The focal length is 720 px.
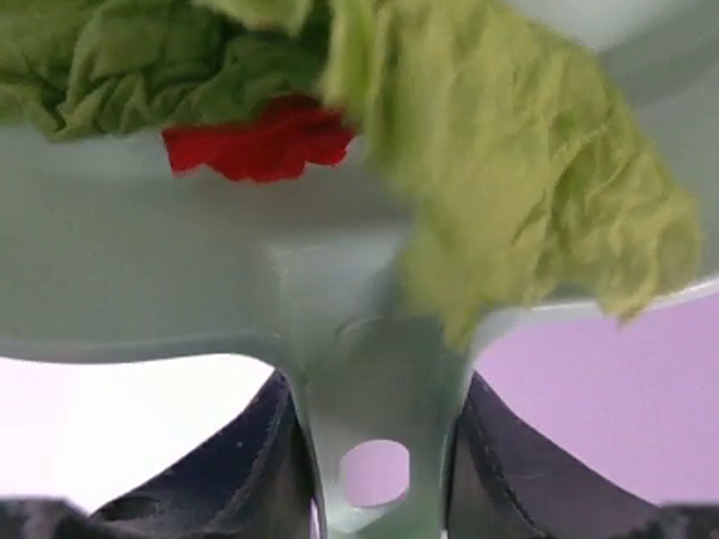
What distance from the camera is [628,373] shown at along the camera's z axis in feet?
1.468

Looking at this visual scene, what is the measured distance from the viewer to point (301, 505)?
4.35 inches

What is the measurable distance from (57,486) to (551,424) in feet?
1.066

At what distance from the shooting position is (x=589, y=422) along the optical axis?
0.464m

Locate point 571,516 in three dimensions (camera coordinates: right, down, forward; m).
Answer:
(0.021, 0.024, 0.068)

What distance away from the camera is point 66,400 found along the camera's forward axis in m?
0.458

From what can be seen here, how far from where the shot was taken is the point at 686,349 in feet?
1.384

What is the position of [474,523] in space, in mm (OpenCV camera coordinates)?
(14, 32, 88)

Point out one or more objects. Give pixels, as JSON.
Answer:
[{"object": "crumpled green paper", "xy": [523, 153]}, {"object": "dustpan", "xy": [11, 263]}]

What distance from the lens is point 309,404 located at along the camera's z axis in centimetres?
11.5

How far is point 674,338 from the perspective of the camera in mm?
427

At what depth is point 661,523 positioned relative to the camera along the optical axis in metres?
0.036
